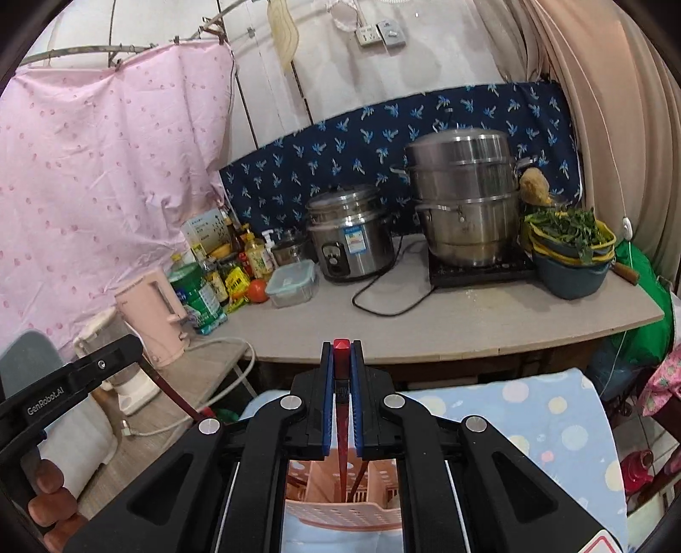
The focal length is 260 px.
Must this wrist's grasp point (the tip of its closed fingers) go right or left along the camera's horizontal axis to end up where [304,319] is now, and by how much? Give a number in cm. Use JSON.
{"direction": "left", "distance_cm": 10.1}

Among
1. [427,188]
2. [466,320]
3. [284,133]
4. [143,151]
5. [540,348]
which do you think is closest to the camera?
[540,348]

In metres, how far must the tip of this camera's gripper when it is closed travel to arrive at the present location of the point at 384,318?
0.481

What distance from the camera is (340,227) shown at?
0.712 meters

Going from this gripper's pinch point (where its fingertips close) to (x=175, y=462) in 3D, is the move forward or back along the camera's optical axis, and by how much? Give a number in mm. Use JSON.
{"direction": "back", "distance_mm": 91}

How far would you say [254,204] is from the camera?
43.18 inches

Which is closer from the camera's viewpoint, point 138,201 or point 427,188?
point 427,188

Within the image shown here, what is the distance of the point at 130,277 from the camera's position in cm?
64.9

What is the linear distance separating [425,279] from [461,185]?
0.937 ft

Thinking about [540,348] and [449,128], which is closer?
[540,348]

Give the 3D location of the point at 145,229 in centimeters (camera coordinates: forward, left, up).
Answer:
(70.8, 67.8, 19.3)

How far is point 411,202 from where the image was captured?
932 mm

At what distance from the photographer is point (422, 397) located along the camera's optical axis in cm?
41.0

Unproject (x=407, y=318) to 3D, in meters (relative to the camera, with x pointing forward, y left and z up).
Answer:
(0.575, -0.147, -0.073)

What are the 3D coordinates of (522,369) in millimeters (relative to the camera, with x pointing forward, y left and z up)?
(572, -491, -228)

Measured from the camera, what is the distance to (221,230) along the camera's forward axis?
1064 mm

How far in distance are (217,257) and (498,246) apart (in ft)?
3.198

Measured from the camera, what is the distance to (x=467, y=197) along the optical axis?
0.501 m

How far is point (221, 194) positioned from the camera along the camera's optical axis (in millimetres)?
1079

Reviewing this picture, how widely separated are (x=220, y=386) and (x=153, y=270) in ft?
1.149

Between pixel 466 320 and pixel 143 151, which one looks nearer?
pixel 466 320

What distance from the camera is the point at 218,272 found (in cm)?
91.5

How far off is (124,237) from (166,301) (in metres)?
0.288

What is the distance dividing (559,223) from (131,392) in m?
1.049

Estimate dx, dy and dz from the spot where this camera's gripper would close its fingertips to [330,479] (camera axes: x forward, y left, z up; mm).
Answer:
(122, 15, -193)

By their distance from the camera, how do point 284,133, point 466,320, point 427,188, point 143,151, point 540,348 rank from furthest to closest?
point 284,133 > point 143,151 > point 427,188 > point 466,320 > point 540,348

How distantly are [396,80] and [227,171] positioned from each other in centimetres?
81.9
